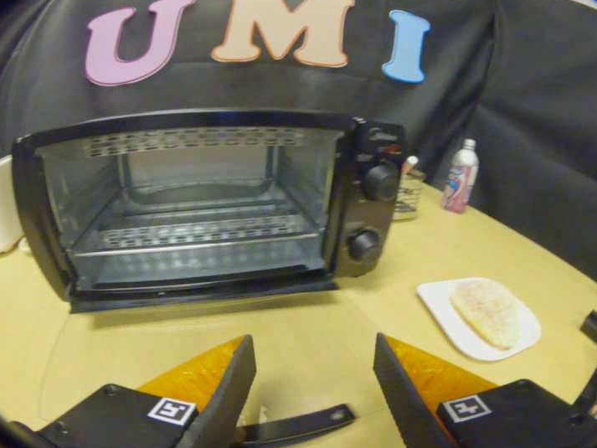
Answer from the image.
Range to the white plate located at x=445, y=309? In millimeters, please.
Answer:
256 millimeters.
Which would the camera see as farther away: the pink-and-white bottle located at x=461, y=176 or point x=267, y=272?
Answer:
The pink-and-white bottle located at x=461, y=176.
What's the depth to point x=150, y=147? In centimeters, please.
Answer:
16.3 centimeters.
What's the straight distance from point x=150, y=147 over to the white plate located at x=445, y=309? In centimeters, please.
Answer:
32.5 centimeters.
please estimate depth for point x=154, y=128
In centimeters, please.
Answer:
15.4 centimeters.
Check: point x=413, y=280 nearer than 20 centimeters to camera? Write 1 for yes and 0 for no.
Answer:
0
